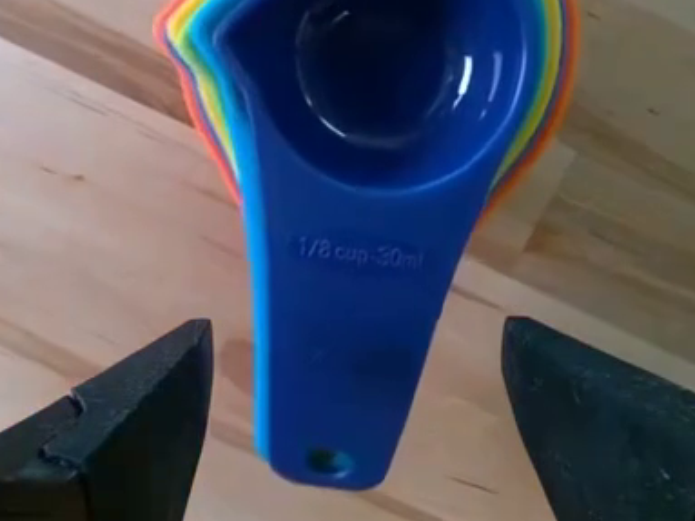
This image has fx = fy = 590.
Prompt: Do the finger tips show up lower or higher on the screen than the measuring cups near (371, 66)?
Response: lower

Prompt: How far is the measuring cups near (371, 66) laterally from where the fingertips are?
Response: right 0.2 centimetres

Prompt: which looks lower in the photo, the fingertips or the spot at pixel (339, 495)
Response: the spot at pixel (339, 495)

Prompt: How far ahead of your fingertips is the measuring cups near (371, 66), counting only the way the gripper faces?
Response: 3.0 centimetres

